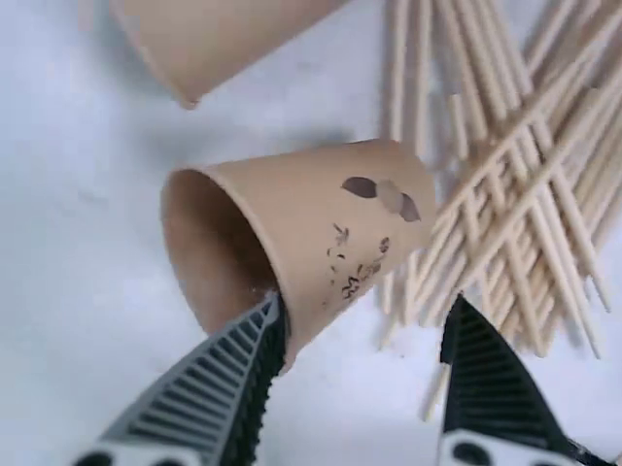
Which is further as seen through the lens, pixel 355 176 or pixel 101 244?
pixel 101 244

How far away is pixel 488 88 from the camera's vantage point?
0.190 meters

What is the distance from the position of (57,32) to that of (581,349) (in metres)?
0.301

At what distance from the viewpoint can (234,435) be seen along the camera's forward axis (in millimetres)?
84

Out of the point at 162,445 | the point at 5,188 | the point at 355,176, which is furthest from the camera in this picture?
the point at 5,188

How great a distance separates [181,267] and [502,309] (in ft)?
0.537

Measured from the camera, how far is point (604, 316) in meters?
0.232

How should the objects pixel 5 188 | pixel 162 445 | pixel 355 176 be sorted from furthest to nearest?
pixel 5 188 → pixel 355 176 → pixel 162 445

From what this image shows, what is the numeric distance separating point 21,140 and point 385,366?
0.217 m

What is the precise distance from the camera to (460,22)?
18.3 centimetres

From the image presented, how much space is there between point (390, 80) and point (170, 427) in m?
0.162

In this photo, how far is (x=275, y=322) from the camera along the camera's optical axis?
11.7 centimetres

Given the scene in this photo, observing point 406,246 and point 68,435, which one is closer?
point 406,246

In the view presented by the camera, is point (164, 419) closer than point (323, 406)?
Yes

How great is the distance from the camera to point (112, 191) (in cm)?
21.4

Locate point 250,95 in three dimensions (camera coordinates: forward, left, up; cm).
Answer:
(19.6, 2.8, 6.2)

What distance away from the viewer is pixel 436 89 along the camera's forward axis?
19.3 centimetres

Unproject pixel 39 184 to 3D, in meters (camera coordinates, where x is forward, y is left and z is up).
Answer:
(0.215, 0.133, 0.024)

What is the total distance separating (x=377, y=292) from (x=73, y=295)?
0.163 m

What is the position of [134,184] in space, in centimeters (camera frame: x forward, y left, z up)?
(21.3, 8.6, 2.4)

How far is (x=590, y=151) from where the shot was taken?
7.88 inches

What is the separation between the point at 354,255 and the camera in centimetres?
14.2
